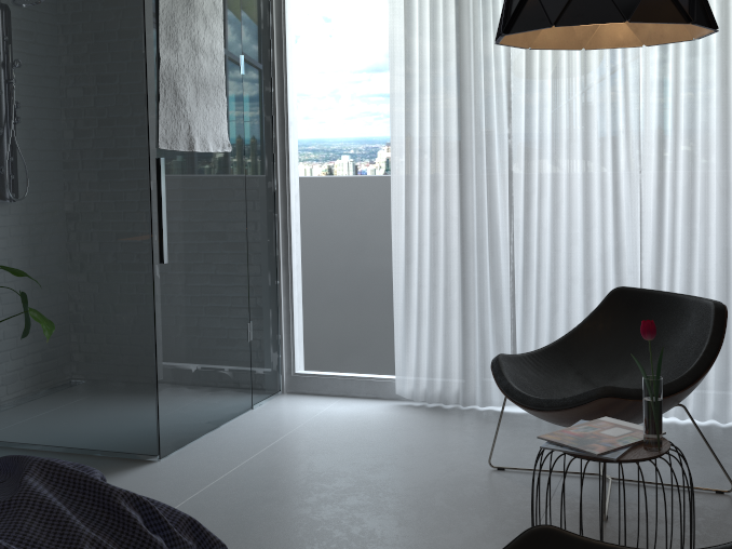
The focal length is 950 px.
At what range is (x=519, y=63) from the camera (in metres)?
4.49

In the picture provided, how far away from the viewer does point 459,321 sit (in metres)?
4.78

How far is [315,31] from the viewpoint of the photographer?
16.3ft

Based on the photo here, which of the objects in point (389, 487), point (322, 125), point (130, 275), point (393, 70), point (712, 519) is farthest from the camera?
point (322, 125)

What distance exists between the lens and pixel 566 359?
393cm

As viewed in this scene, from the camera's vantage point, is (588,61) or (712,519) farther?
(588,61)

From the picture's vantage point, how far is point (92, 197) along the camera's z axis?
406 centimetres

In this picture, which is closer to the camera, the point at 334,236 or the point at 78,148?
the point at 78,148

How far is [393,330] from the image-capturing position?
501 cm

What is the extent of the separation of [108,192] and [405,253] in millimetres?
1484

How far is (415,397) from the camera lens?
4857 millimetres

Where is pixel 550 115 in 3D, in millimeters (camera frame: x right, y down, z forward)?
(881, -761, 4497)

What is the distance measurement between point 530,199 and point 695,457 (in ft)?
4.54

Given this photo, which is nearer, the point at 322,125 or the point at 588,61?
the point at 588,61

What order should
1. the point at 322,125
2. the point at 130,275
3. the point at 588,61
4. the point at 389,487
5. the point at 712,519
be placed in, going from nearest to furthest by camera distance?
the point at 712,519 < the point at 389,487 < the point at 130,275 < the point at 588,61 < the point at 322,125

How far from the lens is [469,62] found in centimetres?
460

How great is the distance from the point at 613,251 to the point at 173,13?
2.26 m

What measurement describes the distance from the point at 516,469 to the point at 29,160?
2432 mm

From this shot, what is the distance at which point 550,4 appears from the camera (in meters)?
2.37

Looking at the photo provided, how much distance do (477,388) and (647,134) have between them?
1.48m

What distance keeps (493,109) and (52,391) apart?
2399mm

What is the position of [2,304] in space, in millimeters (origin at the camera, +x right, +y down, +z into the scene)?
(-1603, 127, 4291)

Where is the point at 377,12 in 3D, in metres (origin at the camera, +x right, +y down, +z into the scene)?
(0.06, -1.34, 4.82)
